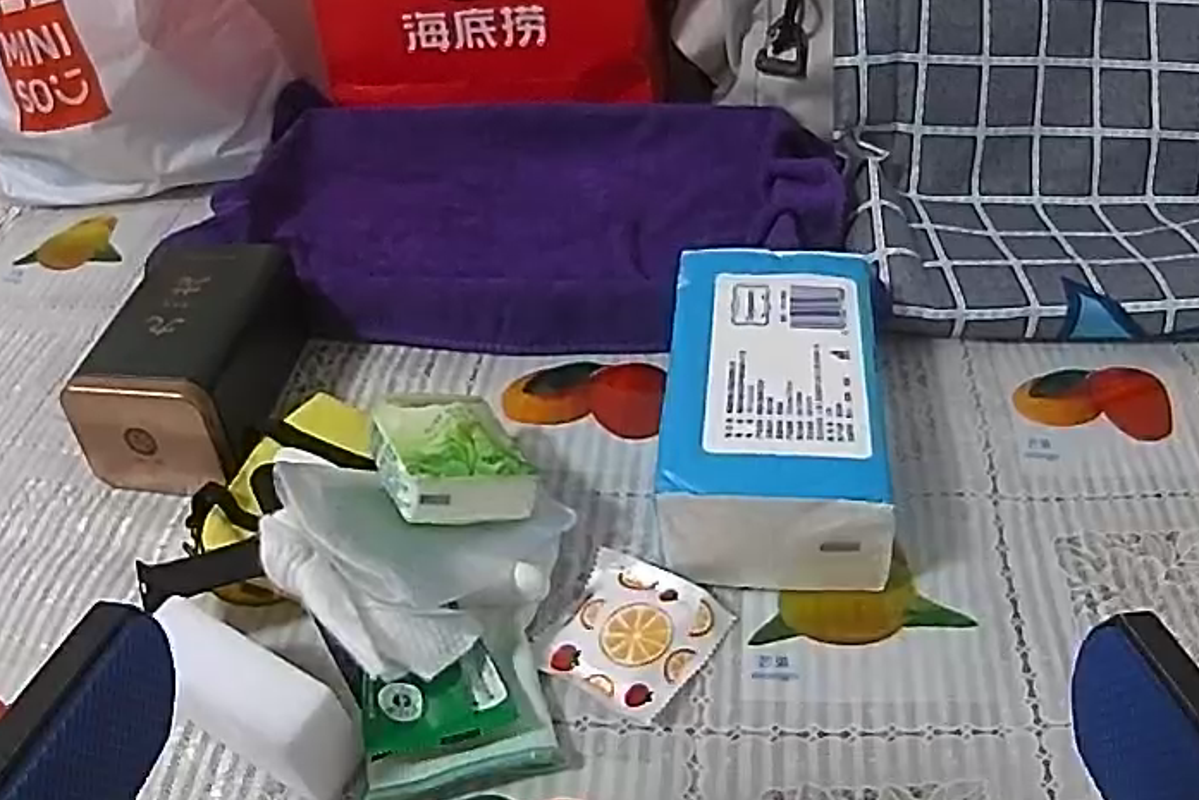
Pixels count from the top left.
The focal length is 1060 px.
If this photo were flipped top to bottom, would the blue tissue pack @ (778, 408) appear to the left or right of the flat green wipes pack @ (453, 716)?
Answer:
Right.
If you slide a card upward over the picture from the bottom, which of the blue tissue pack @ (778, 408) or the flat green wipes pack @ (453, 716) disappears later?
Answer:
The blue tissue pack.
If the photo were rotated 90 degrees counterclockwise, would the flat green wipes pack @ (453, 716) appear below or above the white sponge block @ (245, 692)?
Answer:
Above.
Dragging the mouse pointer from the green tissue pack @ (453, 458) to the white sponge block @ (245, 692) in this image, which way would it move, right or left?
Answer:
Left.
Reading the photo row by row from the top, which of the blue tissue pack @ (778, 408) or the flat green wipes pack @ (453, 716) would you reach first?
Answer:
The blue tissue pack.
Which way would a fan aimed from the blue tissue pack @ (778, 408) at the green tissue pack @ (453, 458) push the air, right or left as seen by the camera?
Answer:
Left.
